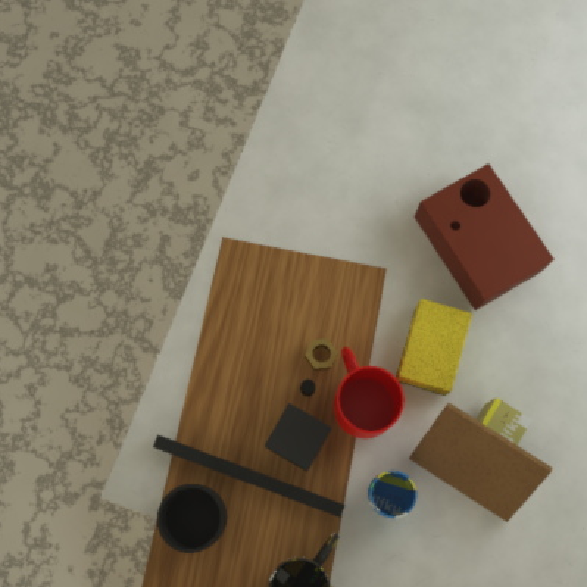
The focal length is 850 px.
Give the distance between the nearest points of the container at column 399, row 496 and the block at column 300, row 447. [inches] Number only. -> 3.1
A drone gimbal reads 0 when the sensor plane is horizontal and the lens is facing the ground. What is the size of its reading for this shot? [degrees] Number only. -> 14
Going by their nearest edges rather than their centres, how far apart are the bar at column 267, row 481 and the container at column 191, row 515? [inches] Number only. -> 0.9
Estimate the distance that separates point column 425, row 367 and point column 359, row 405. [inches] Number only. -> 4.0
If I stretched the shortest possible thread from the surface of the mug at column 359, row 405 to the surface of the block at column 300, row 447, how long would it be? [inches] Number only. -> 0.5
